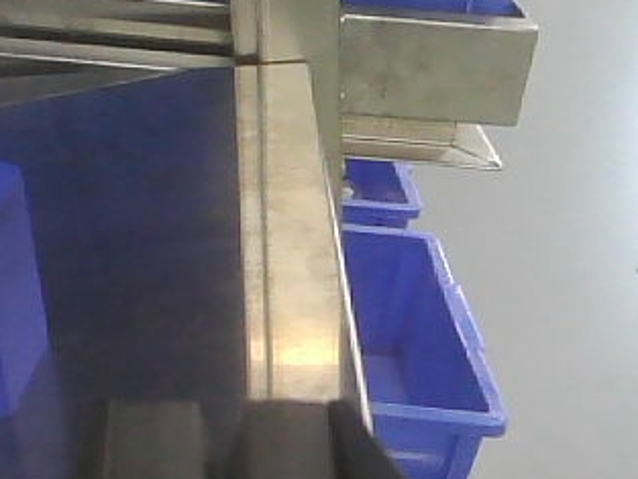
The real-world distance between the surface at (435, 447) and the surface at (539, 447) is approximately 53.3 cm.
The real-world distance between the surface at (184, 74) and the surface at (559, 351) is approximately 114.8 cm.
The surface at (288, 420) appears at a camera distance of 10.7 cm.
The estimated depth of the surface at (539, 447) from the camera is 142.9 cm.
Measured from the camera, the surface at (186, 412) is 10.5 cm away.
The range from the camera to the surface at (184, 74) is 59.6 cm.
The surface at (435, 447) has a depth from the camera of 94.2 cm.
